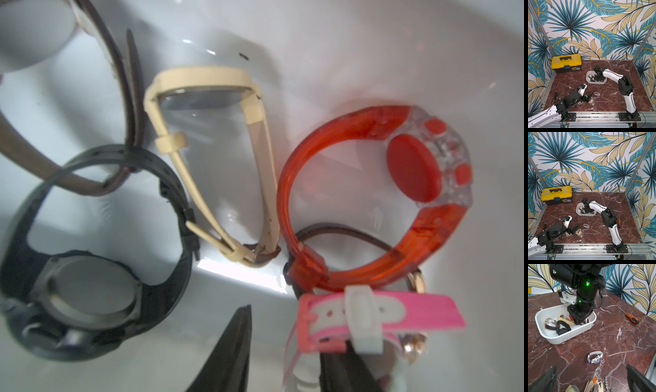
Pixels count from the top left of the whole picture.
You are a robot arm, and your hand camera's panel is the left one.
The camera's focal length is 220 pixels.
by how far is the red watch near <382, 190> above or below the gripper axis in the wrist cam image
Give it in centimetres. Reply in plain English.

Roughly 3.7 cm up.

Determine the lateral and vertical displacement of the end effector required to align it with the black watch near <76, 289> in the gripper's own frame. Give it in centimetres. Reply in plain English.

Roughly 8.2 cm left and 1.7 cm up.

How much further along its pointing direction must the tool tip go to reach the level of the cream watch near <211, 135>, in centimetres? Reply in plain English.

Approximately 4.3 cm.

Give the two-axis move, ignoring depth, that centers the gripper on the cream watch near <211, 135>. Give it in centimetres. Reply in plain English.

3.5 cm left and 6.4 cm up.

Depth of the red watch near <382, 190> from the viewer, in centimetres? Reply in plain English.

The red watch near <382, 190> sits about 11.6 cm away.

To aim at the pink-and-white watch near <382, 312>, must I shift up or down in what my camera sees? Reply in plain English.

In the picture, up.

